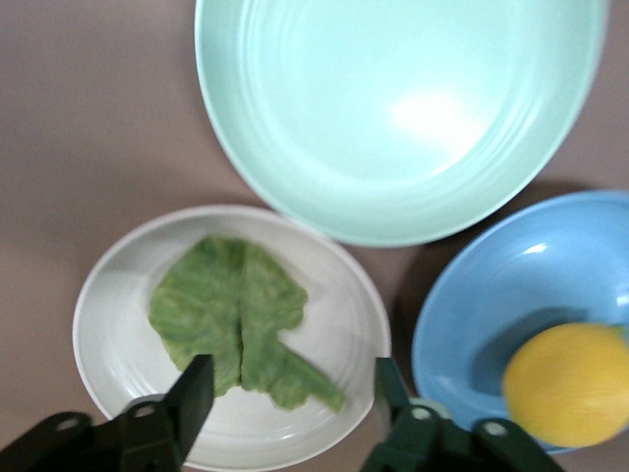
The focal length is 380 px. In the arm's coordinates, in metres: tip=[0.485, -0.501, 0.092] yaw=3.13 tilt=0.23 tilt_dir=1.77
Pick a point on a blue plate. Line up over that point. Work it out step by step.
Blue plate: pixel (548, 267)
Where the gripper would land: (294, 302)
Offset right in the image ≈ 0.166 m
Offset up in the image ≈ 0.014 m
Image right, in the arm's axes = (cos(yaw), sin(yaw)) = (cos(3.13), sin(3.13)) = (-1.000, 0.012)
Image up, in the arm's axes = (-sin(yaw), cos(yaw)) = (-0.012, -1.000)
Move = offset right × image right + offset up × image up = 0.166 × (-1.000, 0.012) + 0.014 × (-0.012, -1.000) = (-0.166, -0.012) m
New position = tip + move = (0.485, -0.501) + (-0.166, -0.012) = (0.319, -0.513) m
Length of the move = √((-0.166)² + (-0.012)²) = 0.166 m
Lined up already (within 0.02 m)? 0.166 ≥ 0.02, so no
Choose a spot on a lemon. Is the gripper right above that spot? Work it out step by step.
Lemon: pixel (566, 379)
Where the gripper would land: (294, 302)
Offset right in the image ≈ 0.153 m
Offset up in the image ≈ -0.034 m
Image right, in the arm's axes = (cos(yaw), sin(yaw)) = (cos(3.13), sin(3.13)) = (-1.000, 0.012)
Image up, in the arm's axes = (-sin(yaw), cos(yaw)) = (-0.012, -1.000)
Move = offset right × image right + offset up × image up = 0.153 × (-1.000, 0.012) + (-0.034) × (-0.012, -1.000) = (-0.153, 0.036) m
New position = tip + move = (0.485, -0.501) + (-0.153, 0.036) = (0.332, -0.465) m
Length of the move = √((-0.153)² + 0.036²) = 0.157 m
Lined up (within 0.02 m)? 0.157 ≥ 0.02, so no
